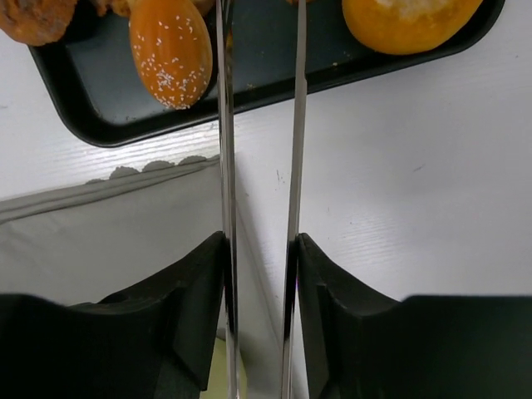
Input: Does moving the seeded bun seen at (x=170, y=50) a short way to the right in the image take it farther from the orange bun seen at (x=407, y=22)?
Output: No
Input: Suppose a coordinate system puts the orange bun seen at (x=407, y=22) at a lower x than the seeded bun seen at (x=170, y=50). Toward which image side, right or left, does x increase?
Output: Left
